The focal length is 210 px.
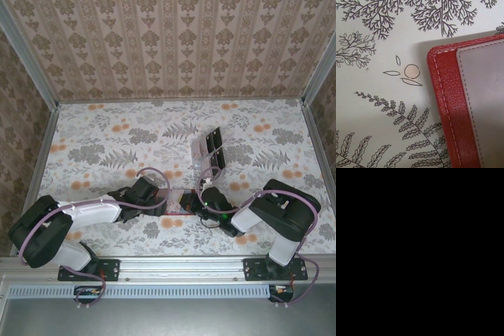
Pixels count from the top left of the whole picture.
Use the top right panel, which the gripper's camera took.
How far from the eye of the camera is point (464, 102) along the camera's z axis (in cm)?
9.5

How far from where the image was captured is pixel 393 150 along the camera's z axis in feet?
0.313

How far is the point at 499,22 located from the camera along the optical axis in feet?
0.349

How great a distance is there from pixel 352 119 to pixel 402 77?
0.031 metres

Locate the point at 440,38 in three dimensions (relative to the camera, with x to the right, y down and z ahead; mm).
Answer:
(10, -22, 103)

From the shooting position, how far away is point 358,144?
9.5 centimetres

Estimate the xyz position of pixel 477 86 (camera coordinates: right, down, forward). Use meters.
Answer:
(0.027, 0.001, 0.096)

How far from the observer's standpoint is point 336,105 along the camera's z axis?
96 mm

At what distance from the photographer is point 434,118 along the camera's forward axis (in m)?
0.098

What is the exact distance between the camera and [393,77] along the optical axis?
0.099 m

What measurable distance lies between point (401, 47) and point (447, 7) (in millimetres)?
31

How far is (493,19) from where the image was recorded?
0.106m

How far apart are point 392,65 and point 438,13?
0.114 ft
